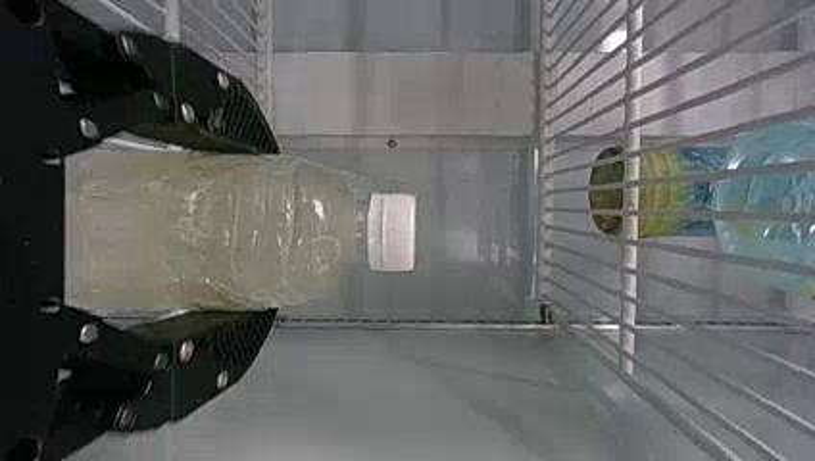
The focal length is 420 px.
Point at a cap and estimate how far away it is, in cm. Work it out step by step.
Location: (391, 212)
Endpoints: (391, 194), (391, 271)
Apparent span = 271 - 194 = 77 px
Real span ~ 2.9 cm
Distance from the camera = focal length * real span / apparent span = 420 * 2.9 / 77 = 15.8 cm
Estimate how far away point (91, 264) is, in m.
0.143
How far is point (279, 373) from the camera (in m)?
0.299
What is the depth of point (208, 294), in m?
0.153
